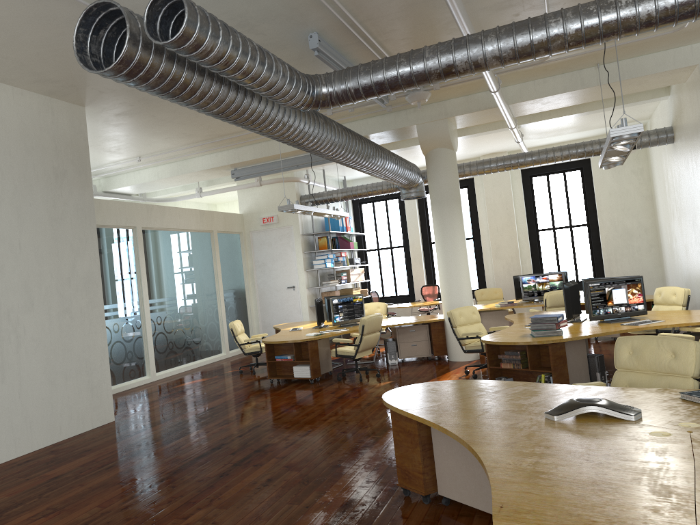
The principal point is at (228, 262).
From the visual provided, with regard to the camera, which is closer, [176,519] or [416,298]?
[176,519]

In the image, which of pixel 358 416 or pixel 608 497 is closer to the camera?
pixel 608 497

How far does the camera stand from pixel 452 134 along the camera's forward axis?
10.6 metres

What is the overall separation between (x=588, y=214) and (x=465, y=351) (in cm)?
890

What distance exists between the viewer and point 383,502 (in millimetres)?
4508

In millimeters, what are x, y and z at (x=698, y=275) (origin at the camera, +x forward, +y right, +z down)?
(10272, 7965, 214)

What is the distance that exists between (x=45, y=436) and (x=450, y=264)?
7.13 metres

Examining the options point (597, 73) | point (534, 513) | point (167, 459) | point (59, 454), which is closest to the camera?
point (534, 513)

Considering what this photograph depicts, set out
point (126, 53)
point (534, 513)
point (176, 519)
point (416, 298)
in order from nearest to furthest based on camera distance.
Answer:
point (534, 513) → point (126, 53) → point (176, 519) → point (416, 298)

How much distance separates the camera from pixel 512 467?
9.39ft

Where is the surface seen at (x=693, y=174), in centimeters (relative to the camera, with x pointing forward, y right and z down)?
(974, 746, -141)

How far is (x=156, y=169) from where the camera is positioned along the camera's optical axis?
1318 cm

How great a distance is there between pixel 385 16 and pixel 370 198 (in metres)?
11.8

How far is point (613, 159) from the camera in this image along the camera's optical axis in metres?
8.20

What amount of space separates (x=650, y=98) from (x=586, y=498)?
11.3 metres

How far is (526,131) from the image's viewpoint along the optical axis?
44.4 feet

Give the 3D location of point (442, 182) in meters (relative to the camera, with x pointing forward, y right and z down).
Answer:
(10.54, 3.71, -1.40)

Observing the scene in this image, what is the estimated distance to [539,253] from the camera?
52.5 ft

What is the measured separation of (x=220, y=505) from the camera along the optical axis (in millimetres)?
4797

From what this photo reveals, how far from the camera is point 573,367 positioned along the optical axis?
7.23 meters

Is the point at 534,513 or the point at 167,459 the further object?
the point at 167,459

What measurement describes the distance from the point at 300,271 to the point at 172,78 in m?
10.6

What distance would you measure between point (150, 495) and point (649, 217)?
47.9 feet
